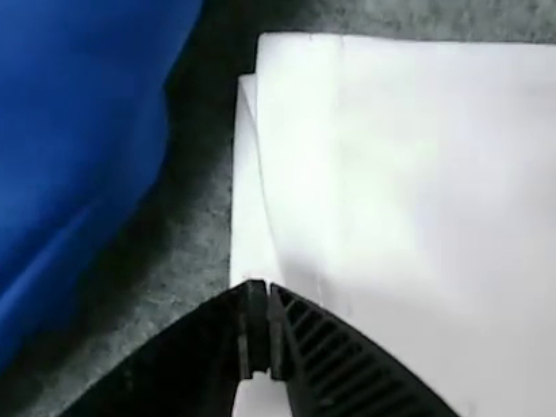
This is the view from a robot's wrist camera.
> How far is the spot at column 399, row 152 to the spot at column 509, row 252, in meters? Reply in plain English.
Around 0.033 metres, point to point.
> nearer the camera? the spot at column 303, row 310 or the spot at column 399, row 152
Reply in plain English.
The spot at column 303, row 310 is closer.
> How far away does the spot at column 187, row 129 sit from the point where this was shot, in meters? Reply in plain English.
Depth: 0.137 metres.
> Tell me if the spot at column 420, row 167 is beyond 0.18 metres from the camera. Yes or no?
No
